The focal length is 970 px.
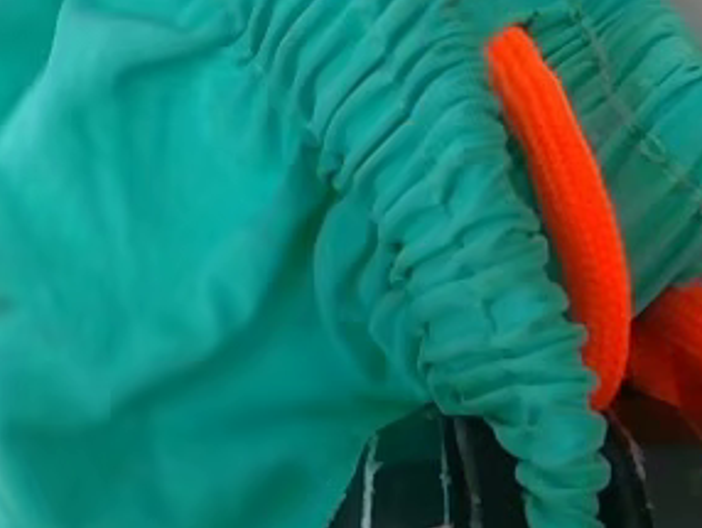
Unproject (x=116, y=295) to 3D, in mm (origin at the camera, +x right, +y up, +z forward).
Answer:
(-24, -3, 99)

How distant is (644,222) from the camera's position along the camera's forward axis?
8.2 centimetres

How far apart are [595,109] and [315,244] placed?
2.8cm

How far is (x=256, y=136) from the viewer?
92mm

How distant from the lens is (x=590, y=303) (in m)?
0.076

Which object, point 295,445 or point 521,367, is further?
point 295,445

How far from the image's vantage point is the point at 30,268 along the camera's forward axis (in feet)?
0.341

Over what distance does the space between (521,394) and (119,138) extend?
0.052 metres

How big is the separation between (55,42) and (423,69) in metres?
0.047

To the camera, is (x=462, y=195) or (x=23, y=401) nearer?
(x=462, y=195)

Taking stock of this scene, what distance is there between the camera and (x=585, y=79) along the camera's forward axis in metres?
0.086

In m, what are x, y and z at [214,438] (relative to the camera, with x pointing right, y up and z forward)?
(-0.013, -0.017, 0.096)

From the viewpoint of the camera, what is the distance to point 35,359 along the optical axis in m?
0.101

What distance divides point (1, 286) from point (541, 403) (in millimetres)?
63

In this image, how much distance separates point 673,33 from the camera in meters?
0.088

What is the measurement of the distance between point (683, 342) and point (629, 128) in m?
0.019

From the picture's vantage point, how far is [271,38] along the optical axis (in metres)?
0.088

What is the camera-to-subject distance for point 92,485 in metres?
0.099

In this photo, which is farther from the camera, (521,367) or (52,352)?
(52,352)

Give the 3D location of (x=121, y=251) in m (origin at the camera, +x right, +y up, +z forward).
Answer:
(-0.023, 0.001, 0.100)
